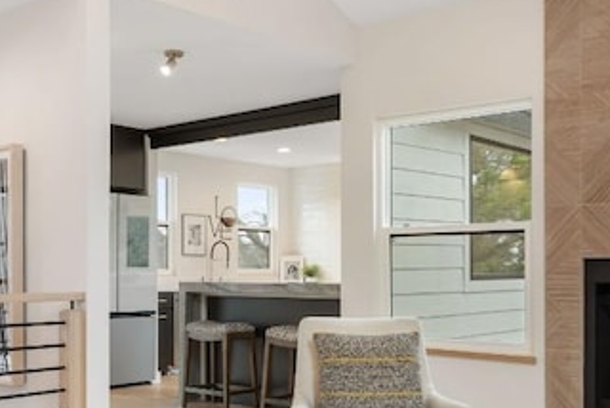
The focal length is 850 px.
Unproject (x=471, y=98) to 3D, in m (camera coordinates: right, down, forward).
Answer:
(1.03, -0.65, 5.29)

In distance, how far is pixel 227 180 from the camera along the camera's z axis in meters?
10.5

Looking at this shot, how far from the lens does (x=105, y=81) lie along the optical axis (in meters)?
4.25

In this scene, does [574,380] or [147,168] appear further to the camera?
[147,168]

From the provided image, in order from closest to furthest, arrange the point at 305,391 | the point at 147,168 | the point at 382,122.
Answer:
the point at 305,391
the point at 382,122
the point at 147,168

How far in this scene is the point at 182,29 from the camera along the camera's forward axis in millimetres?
4913

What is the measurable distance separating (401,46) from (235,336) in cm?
250

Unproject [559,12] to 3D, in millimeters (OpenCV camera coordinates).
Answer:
(1458, -1097, 4951)

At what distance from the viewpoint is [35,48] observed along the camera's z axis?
4467 millimetres

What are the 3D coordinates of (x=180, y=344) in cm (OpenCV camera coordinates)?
(-102, 114, 691)

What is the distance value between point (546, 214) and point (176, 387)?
4320 mm

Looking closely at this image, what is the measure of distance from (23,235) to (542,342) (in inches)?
117

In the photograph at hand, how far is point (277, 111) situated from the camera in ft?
23.5

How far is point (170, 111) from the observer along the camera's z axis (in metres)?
7.43

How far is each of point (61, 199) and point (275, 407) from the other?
2765mm

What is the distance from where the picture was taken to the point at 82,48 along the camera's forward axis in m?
4.16

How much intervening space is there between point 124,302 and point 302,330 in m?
4.20

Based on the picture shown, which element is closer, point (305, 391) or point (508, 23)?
point (305, 391)

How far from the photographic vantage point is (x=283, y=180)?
37.1 ft

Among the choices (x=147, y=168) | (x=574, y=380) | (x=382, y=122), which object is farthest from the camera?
(x=147, y=168)

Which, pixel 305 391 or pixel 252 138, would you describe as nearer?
pixel 305 391

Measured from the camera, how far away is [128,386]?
8.00m

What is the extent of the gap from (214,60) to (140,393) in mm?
3412
